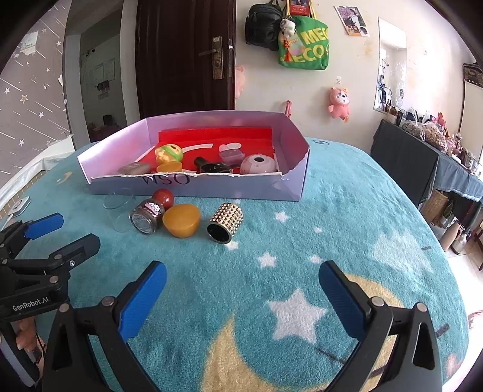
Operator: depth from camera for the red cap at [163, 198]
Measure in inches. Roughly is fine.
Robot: Estimated at 7 inches.
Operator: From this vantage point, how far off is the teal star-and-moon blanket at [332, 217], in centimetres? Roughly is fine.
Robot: Close to 19 centimetres.
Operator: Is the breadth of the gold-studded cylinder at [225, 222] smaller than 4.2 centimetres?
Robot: Yes
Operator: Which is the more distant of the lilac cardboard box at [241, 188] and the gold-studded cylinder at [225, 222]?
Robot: It would be the lilac cardboard box.
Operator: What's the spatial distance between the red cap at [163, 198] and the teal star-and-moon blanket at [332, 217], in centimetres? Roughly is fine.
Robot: It comes to 18 centimetres.
